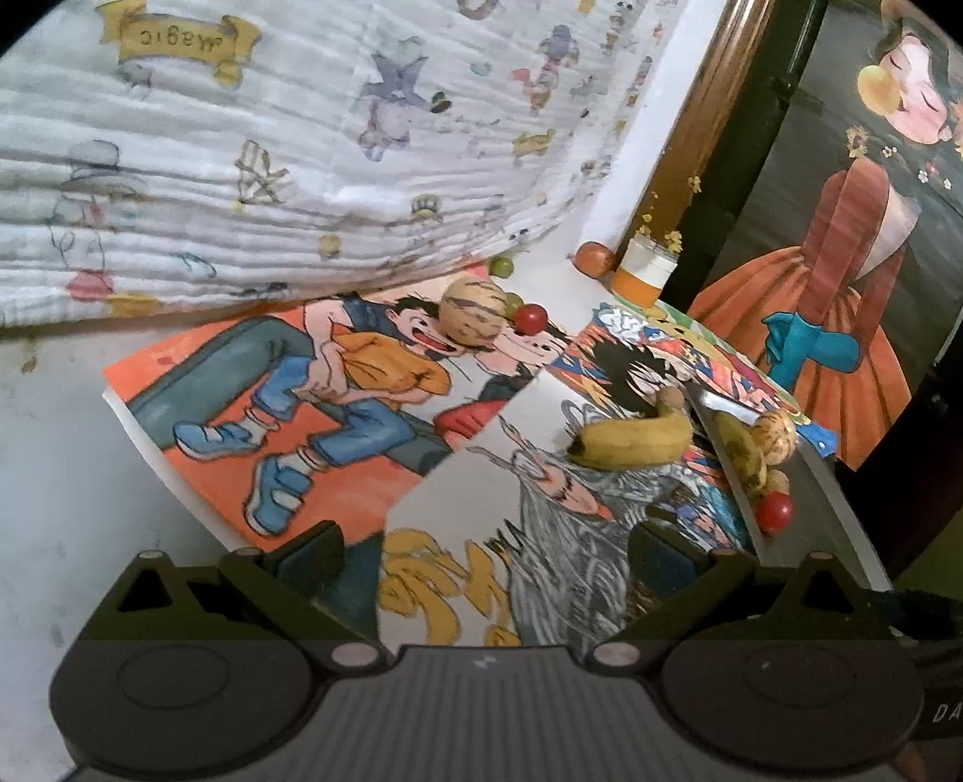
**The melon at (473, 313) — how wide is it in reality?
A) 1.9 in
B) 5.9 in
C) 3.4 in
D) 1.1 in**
A

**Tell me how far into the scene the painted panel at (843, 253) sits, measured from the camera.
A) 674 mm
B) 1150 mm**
A

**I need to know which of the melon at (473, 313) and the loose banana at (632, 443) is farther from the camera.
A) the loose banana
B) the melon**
B

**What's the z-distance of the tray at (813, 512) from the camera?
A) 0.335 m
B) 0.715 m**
A

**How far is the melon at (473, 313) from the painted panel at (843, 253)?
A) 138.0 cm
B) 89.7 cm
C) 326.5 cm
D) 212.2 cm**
B

